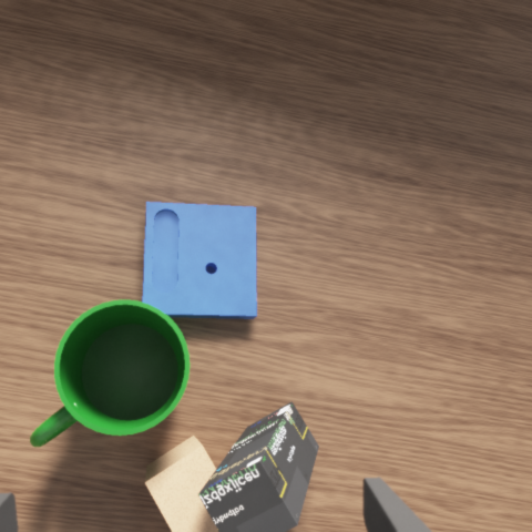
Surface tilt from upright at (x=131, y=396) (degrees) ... 90°
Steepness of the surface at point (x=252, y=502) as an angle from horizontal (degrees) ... 26°
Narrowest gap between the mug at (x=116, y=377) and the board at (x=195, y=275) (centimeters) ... 0.4 centimeters
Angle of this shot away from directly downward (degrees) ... 17°
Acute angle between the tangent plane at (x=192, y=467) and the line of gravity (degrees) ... 90°
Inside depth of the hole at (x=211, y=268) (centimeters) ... 1.3 centimeters
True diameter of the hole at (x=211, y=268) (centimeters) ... 1.0 centimeters
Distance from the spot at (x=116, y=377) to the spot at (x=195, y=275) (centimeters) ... 10.3 centimeters
